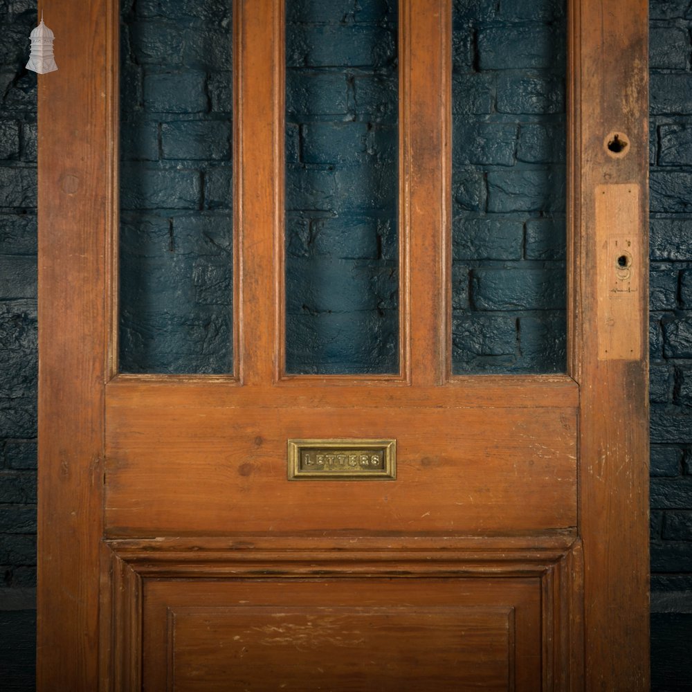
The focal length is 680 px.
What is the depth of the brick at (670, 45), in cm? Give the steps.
Endpoints: (670, 26), (670, 69)
True size ≈ 8.8 cm
Size in pixels = 69 - 26 = 43 px
Distance from the camera = focal length * true size / size in pixels = 680 * 8.8 / 43 = 139.2 cm
